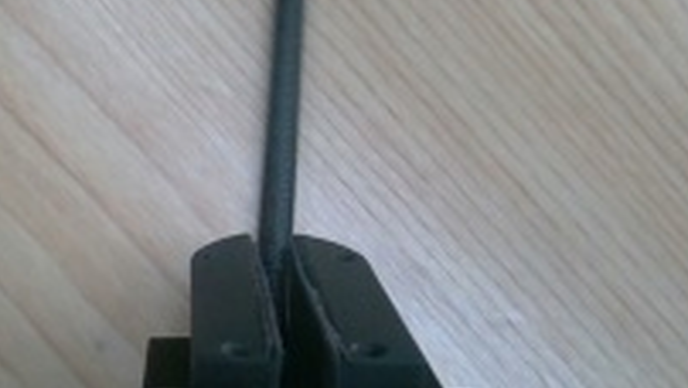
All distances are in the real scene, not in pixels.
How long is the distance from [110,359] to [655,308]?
84mm

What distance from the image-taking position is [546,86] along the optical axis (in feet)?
0.431

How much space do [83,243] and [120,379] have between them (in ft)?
0.071

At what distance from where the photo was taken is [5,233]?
0.106 m

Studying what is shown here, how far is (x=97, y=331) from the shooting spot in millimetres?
105

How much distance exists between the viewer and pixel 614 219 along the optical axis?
0.416 feet

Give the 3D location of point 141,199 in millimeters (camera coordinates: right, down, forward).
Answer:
(-32, 1, 112)

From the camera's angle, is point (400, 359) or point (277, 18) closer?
point (400, 359)

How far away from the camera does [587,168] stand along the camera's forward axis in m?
0.128

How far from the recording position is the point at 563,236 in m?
0.124

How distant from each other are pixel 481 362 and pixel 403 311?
0.046ft

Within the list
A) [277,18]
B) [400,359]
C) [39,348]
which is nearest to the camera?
[400,359]

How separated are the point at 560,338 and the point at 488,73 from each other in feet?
0.145

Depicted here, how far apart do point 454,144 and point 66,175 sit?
0.062 metres

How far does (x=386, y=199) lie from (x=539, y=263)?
0.026 meters

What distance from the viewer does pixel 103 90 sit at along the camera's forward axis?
0.116 m

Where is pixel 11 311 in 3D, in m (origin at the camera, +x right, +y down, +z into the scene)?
(-0.050, 0.017, 0.103)

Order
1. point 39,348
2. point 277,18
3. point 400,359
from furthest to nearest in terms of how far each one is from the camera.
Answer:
point 277,18, point 39,348, point 400,359

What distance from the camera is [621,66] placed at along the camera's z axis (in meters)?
0.135

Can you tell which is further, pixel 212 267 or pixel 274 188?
pixel 274 188

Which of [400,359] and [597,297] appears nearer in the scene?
[400,359]

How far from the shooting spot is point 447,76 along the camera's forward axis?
12.8 centimetres

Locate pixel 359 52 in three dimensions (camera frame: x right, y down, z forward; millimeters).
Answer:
(2, -23, 127)
